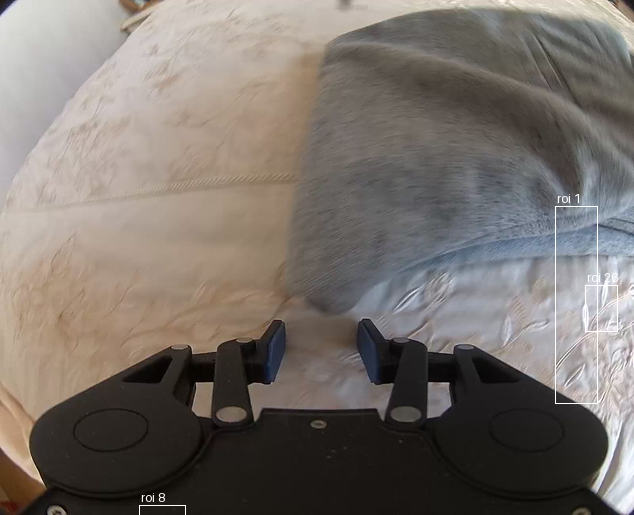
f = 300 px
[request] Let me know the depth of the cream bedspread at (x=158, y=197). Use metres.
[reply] 0.212 m
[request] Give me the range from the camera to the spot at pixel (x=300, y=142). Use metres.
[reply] 0.210 m
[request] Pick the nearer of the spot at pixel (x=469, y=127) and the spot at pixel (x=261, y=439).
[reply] The spot at pixel (x=261, y=439)
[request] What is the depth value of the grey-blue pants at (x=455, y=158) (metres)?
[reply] 0.137 m
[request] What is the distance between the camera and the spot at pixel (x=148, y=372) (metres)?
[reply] 0.078 m
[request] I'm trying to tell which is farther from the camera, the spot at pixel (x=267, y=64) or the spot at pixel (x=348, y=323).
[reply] The spot at pixel (x=267, y=64)
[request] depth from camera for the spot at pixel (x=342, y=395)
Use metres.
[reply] 0.137 m
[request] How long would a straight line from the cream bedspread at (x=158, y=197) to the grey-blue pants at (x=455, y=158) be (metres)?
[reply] 0.215 m
